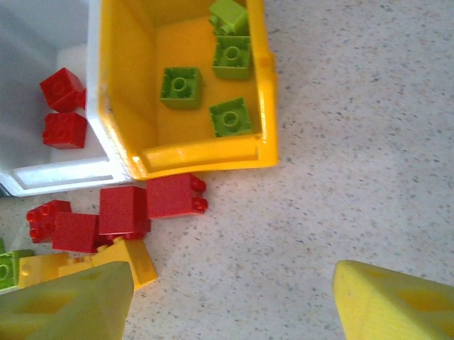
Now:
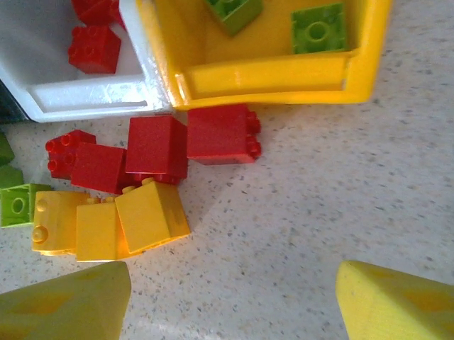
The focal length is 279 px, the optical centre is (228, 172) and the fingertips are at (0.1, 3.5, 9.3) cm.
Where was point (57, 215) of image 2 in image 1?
[41, 277]
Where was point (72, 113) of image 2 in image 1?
[49, 188]
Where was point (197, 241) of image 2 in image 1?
[163, 283]
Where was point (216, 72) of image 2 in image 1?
[164, 153]
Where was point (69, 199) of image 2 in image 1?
[51, 262]
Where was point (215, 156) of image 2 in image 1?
[170, 215]
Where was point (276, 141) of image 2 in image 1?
[219, 196]
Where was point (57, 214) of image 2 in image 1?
[41, 276]
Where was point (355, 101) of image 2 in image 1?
[269, 165]
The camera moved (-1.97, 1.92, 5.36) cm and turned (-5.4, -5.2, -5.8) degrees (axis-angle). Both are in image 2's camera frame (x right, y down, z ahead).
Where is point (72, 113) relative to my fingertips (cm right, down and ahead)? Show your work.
In image 1: (49, 188)
Lens distortion: small
With the camera's turn undone = (49, 188) rotated by (5.4, 5.2, 5.8) degrees = (83, 146)
Disparity in y = 146 - 113 = 33 px
Pixels from centre = 146 - 172 = -26 px
Depth = (focal length * move down - pixels from centre * move ahead) / disparity = (279 * 1.92 - (-26) * 5.36) / 33 = (535.68 - (-139.36)) / 33 = 675.04 / 33 = 20.5 cm
Right of the camera ≈ -11.6 cm
Down from the camera ≈ -4.4 cm
Offset = (right, down, depth) - fingertips = (-11.6, -4.4, 20.5) - (0.1, 3.5, 9.3) = (-11.7, -7.9, 11.2) cm
Would closing now pinch that exact spot? no
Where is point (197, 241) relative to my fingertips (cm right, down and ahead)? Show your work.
In image 1: (163, 283)
Lens distortion: small
With the camera's turn undone = (163, 283) rotated by (5.4, 5.2, 5.8) degrees = (182, 246)
Disparity in x = 182 - 197 = -15 px
Pixels from centre = 182 - 228 = -46 px
Depth = (focal length * move right - pixels from centre * move ahead) / disparity = (279 * (-1.97) - (-46) * 5.36) / (-15) = (-549.63 - (-246.56)) / (-15) = -303.07 / (-15) = 20.2 cm
Right of the camera = (x - centre x) * depth / focal length = (197 - 228) * 20.2 / 279 = -2.2 cm
Down from the camera = (y - centre y) * depth / focal length = (241 - 172) * 20.2 / 279 = 5.0 cm
Offset = (right, down, depth) - fingertips = (-2.2, 5.0, 20.2) - (0.1, 3.5, 9.3) = (-2.3, 1.5, 10.9) cm
Would closing now pinch that exact spot? no
